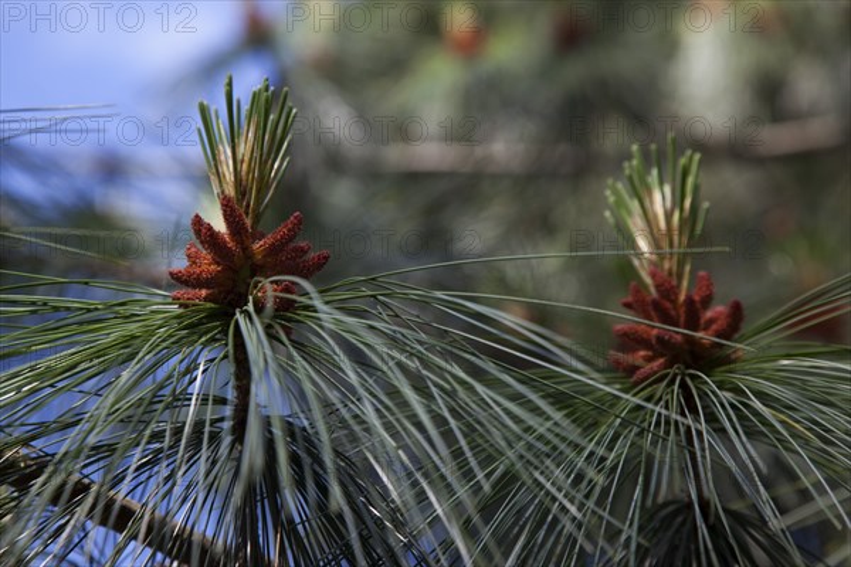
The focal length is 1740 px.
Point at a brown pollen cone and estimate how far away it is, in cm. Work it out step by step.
Pixel: (244, 261)
Edges: (169, 271), (328, 254)
Size in the image = √((328 - 169)² + (271 - 254)²) = 160 px
Real size ≈ 6.5 cm
Depth = focal length × real size / size in the image = 1740 × 6.5 / 160 = 70.7 cm
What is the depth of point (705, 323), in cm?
79.3
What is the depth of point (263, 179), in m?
0.736
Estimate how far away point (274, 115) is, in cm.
73.4
